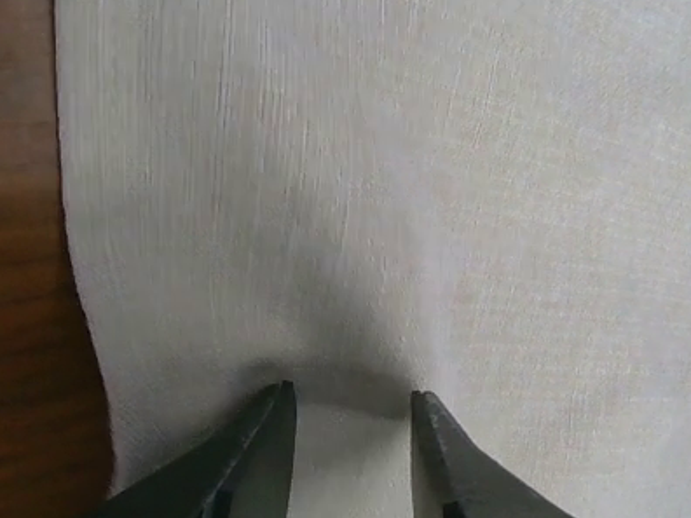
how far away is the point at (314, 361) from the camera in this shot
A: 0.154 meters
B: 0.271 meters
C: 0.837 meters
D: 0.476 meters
A
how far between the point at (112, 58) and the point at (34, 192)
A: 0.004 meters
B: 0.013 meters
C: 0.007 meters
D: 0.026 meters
D
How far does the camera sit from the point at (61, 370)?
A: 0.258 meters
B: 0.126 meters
B
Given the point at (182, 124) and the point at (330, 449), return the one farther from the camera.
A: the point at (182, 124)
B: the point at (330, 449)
B
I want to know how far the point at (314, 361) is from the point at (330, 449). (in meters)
0.026 meters
